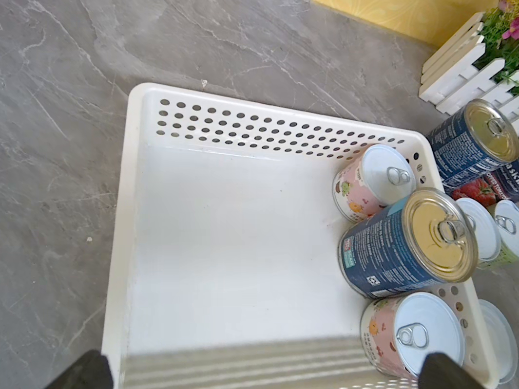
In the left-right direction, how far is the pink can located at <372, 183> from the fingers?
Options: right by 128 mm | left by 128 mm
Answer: right by 128 mm
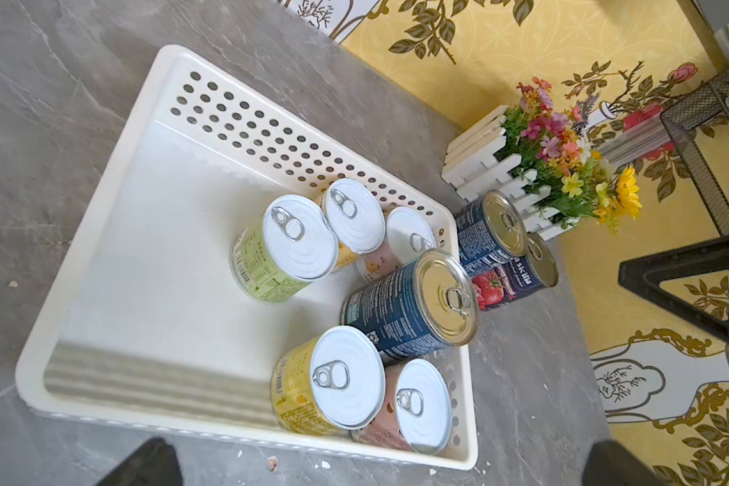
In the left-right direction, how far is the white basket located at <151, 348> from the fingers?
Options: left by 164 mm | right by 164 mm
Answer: left by 164 mm
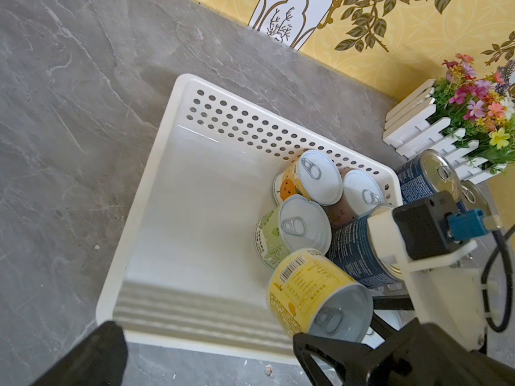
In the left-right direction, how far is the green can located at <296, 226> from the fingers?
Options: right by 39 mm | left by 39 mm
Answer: right by 39 mm
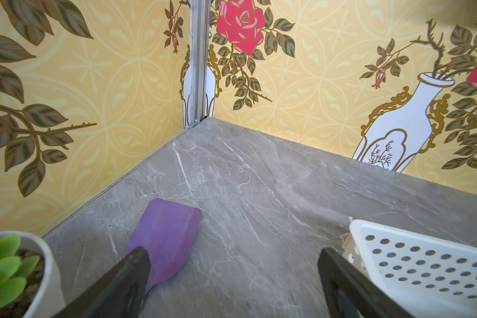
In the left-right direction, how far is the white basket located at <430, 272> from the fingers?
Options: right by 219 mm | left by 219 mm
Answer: right by 219 mm
